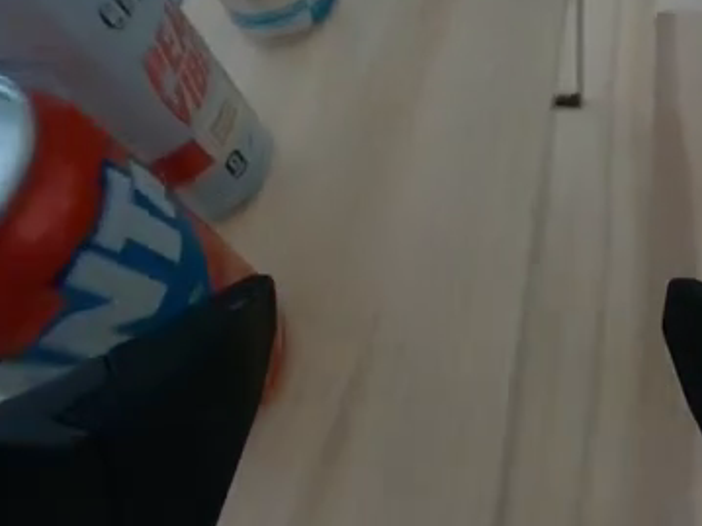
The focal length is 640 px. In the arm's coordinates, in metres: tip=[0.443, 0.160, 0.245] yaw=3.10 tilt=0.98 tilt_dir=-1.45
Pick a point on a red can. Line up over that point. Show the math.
Red can: at (8, 251)
Spot straight below the gripper: (562, 520)
Error right in the image ≈ -0.085 m
Error up in the image ≈ 0.012 m
Image right, in the arm's axes = (cos(yaw), sin(yaw)) = (cos(3.10), sin(3.10)) = (-0.999, 0.042)
Image up, in the arm's axes = (-sin(yaw), cos(yaw)) = (-0.042, -0.999)
Move = error right × image right + error up × image up = -0.085 × (-0.999, 0.042) + 0.012 × (-0.042, -0.999) = (0.084, -0.016) m
New position = tip + move = (0.443, 0.160) + (0.084, -0.016) = (0.527, 0.144) m
Length of the move = √(0.084² + (-0.016)²) = 0.086 m
Lined up to begin with (within 0.02 m)? 0.086 ≥ 0.02, so no
